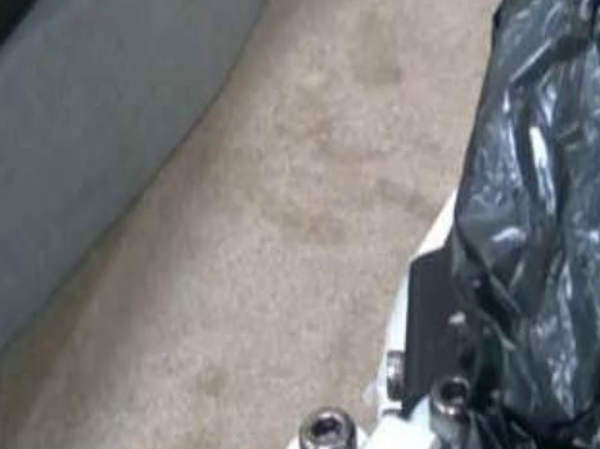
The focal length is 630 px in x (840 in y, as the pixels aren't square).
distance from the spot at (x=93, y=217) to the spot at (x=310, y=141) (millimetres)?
219
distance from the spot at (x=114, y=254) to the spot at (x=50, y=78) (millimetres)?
154
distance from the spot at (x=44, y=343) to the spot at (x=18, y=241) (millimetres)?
77
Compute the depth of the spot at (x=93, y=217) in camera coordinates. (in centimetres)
66.2
